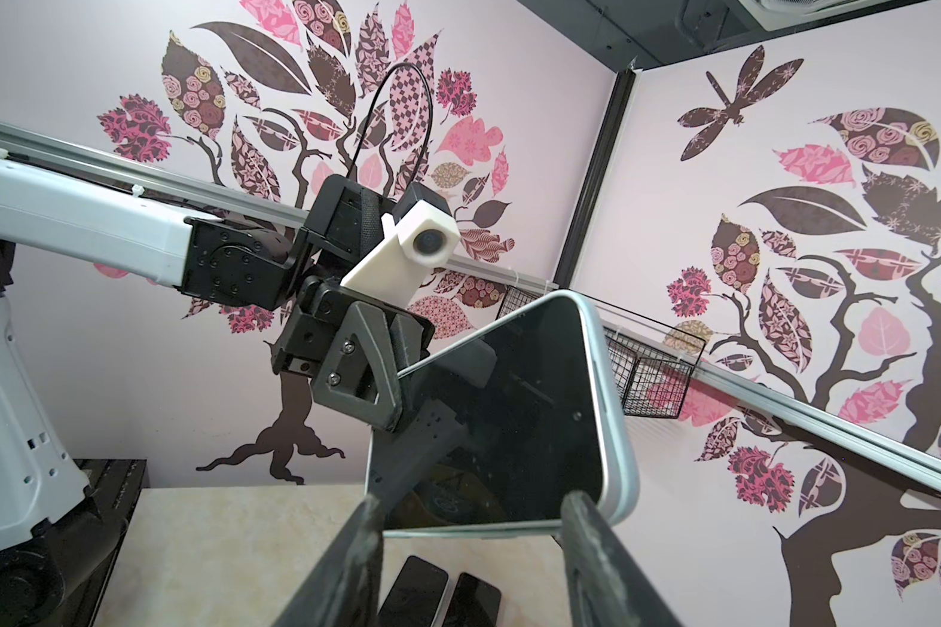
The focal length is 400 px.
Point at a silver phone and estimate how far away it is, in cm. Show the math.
Position in the image: (509, 433)
Opposite edges: (467, 337), (515, 535)
Span in pixels = √((515 − 467)² + (535 − 337)²) = 204 px
Physical span ≈ 7.7 cm
Depth = focal length × physical span / span in pixels = 400 × 7.7 / 204 = 15.1 cm
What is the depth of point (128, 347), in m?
0.630
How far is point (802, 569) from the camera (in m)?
0.533
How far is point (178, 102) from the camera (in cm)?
58.5
